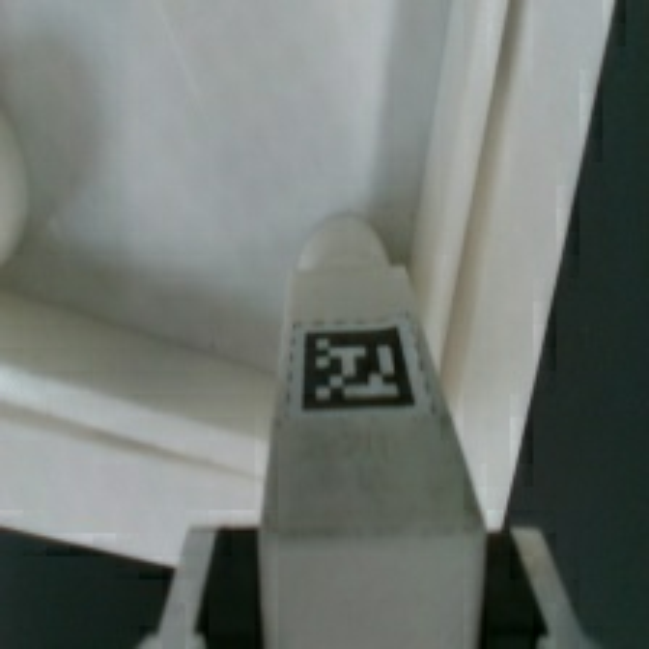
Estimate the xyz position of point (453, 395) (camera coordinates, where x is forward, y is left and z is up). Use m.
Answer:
(0.130, -0.035, -0.012)

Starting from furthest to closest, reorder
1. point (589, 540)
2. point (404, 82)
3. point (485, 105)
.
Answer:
point (589, 540), point (404, 82), point (485, 105)

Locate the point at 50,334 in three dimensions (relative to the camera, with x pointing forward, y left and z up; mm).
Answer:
(136, 82, -3)

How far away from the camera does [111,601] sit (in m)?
0.173

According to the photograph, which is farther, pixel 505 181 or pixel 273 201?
pixel 273 201

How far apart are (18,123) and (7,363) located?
41mm

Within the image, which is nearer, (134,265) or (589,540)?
(134,265)

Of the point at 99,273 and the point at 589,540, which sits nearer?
the point at 99,273

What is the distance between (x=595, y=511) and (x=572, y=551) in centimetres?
1.2

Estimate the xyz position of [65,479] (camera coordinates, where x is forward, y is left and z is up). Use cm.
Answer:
(12.9, 7.4, -2.5)

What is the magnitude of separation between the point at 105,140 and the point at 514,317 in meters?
0.121

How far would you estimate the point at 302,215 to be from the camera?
0.468 feet

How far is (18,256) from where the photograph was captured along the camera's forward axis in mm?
142

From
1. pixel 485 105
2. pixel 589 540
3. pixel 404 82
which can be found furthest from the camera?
pixel 589 540

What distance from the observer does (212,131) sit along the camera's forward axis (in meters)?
0.137

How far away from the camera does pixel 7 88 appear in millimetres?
132

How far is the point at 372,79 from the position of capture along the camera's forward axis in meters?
0.135

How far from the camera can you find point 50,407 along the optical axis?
0.126 meters

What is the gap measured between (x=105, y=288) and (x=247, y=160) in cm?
5.1

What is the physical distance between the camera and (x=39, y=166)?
137 millimetres

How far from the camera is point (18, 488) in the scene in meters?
0.129

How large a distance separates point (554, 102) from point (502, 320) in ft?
0.109

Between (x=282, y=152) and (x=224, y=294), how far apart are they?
0.105ft
